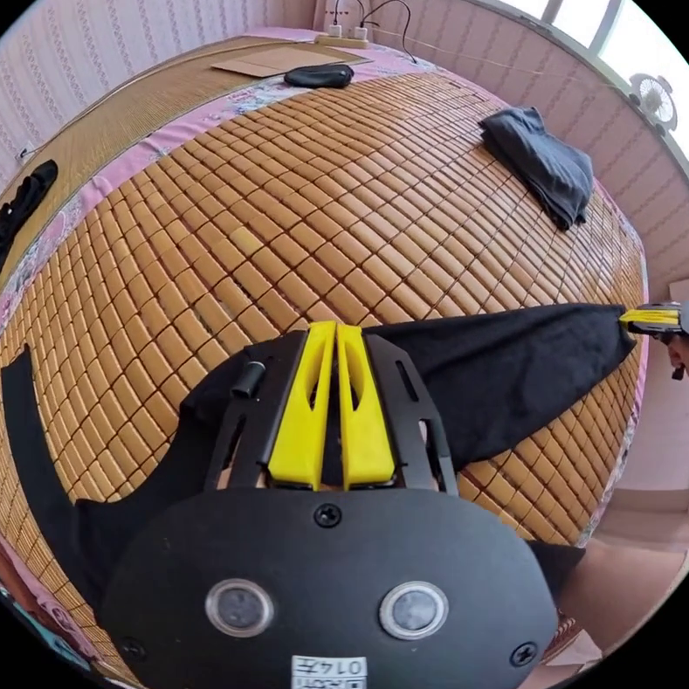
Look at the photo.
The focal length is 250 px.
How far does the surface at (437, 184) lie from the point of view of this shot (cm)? 29.3
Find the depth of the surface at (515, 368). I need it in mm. 237
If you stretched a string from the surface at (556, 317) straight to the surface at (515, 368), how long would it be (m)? 0.116
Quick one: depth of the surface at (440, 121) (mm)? 349
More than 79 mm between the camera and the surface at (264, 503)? No.
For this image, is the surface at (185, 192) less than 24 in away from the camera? Yes.
